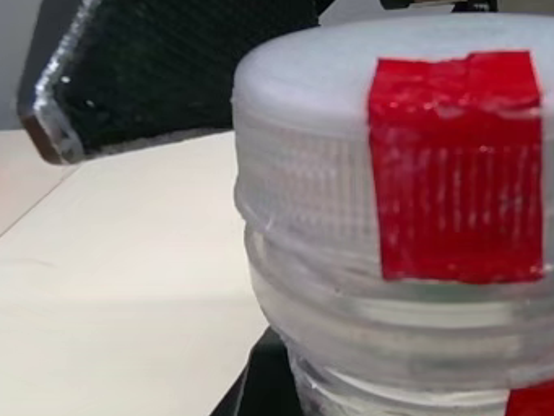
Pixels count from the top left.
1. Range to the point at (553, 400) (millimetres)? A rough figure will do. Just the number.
51
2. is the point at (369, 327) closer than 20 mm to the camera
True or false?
false
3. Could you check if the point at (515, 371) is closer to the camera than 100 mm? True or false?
true
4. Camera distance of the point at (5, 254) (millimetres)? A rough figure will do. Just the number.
474
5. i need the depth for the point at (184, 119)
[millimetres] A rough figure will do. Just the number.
68
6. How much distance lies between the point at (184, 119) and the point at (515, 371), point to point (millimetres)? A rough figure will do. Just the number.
40
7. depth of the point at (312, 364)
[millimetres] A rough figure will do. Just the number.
57
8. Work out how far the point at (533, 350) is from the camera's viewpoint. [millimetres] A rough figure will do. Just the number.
50
